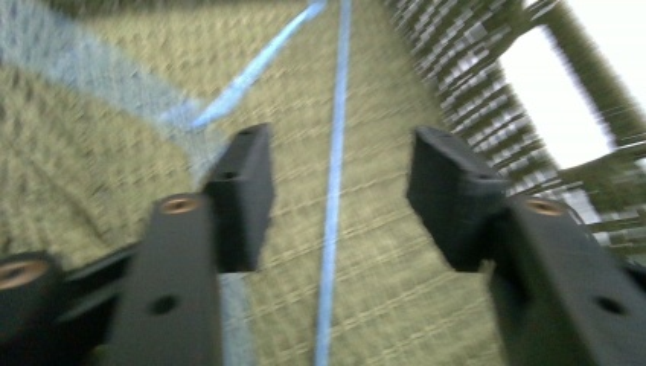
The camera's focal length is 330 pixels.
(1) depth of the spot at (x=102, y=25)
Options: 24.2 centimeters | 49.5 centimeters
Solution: 24.2 centimeters
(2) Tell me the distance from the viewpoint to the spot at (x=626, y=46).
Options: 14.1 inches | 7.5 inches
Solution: 14.1 inches
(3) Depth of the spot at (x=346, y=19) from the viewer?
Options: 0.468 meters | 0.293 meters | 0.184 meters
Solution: 0.293 meters
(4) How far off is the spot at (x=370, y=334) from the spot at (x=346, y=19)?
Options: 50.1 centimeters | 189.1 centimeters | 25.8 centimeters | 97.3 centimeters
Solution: 25.8 centimeters
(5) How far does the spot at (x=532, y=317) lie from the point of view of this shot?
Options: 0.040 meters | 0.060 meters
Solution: 0.060 meters
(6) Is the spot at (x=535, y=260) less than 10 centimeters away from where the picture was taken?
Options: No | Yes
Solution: Yes
